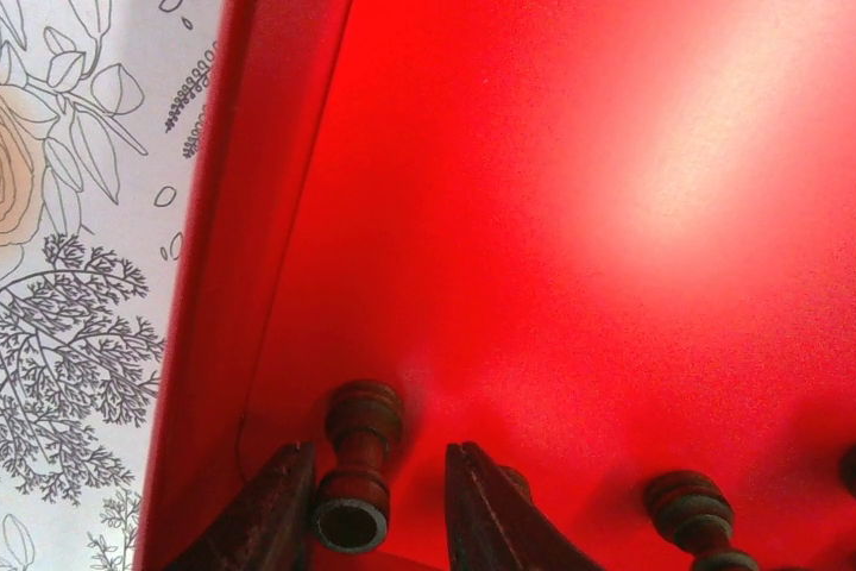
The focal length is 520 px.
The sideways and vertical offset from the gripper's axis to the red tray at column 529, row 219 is 3 cm to the right and 4 cm up.
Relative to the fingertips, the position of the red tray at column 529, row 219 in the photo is higher.
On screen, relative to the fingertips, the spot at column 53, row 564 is lower.
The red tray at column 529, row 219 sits 5 cm from the gripper's fingertips.
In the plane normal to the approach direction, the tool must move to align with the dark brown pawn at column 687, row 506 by 6 cm to the right and 1 cm down.
